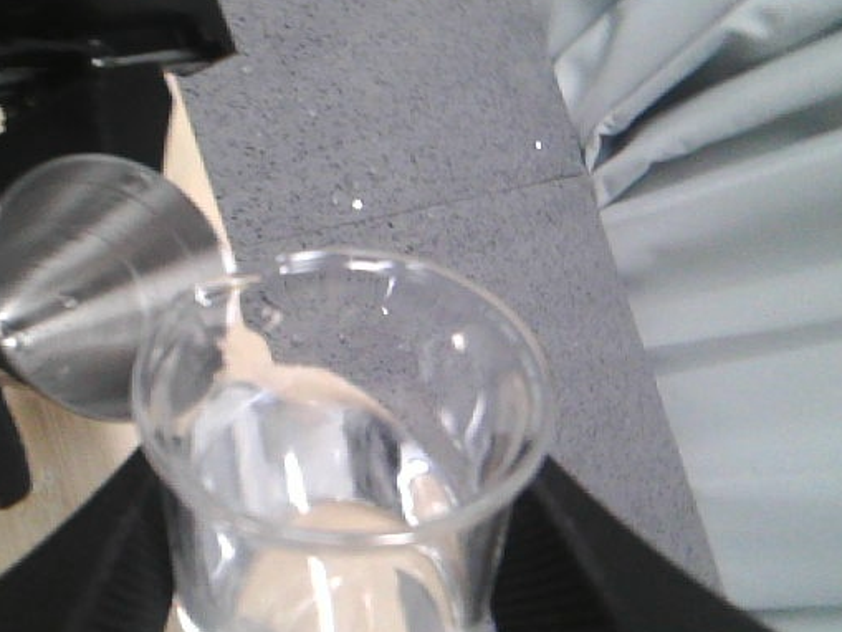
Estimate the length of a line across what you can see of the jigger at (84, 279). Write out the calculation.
Real span ≈ 4.2 cm
Endpoints: (18, 376), (157, 175)
Span in pixels = √((157 - 18)² + (376 - 175)²) = 244 px
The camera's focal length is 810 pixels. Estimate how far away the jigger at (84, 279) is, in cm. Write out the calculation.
Distance = focal length × real span / span in pixels = 810 × 4.2 / 244 = 13.9 cm
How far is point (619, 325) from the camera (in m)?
0.557
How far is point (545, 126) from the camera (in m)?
0.553
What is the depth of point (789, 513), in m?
0.523
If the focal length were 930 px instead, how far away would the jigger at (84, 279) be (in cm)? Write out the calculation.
Distance = focal length × real span / span in pixels = 930 × 4.2 / 244 = 16.0 cm
